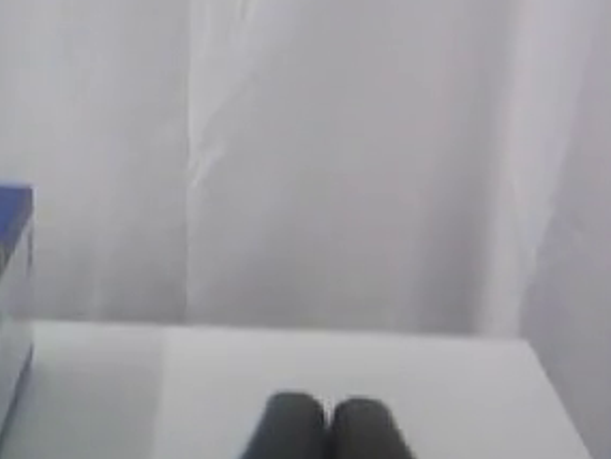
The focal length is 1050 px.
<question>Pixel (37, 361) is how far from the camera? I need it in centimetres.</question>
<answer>about 72.4 cm</answer>
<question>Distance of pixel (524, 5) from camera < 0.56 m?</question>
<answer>nope</answer>
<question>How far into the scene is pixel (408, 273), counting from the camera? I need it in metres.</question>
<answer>about 0.869 m</answer>
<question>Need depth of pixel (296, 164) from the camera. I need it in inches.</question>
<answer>about 32.3 in</answer>
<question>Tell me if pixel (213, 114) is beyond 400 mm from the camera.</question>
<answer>yep</answer>
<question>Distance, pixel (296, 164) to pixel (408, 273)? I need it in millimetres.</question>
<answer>about 136 mm</answer>
